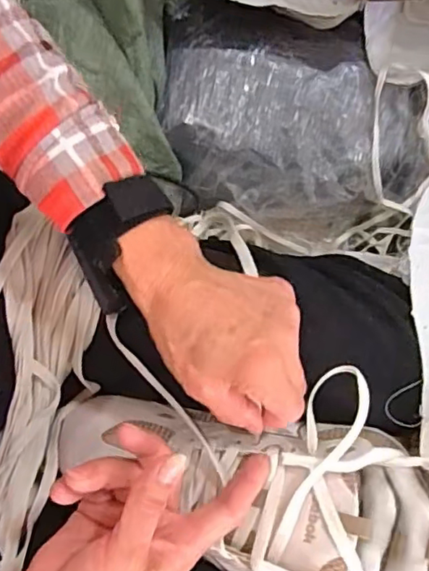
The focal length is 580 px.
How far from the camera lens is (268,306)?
0.317 metres

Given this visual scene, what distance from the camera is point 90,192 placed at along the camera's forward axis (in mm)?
304

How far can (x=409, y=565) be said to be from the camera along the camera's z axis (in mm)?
339

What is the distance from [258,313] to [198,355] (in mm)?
40

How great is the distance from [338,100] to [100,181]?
1.483 ft

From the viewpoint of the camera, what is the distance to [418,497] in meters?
0.349

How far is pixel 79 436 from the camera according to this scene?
1.246 ft

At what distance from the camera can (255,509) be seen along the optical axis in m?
0.340

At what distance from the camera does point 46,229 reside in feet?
1.333

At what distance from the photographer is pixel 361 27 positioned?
0.697 metres

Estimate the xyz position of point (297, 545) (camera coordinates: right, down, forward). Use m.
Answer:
(0.049, 0.152, 0.329)

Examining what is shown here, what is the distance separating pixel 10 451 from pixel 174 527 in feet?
0.386

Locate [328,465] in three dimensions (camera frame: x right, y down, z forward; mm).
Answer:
(67, 106, 332)

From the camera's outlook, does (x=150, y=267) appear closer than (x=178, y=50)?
Yes

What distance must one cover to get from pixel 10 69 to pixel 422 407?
305 millimetres

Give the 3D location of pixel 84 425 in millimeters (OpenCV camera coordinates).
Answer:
(-86, 94, 381)

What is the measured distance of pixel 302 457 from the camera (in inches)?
13.28

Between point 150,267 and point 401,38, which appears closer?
point 150,267

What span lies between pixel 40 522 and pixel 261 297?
20.9 centimetres

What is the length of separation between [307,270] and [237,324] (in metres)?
0.113

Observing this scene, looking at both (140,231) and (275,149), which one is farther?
(275,149)
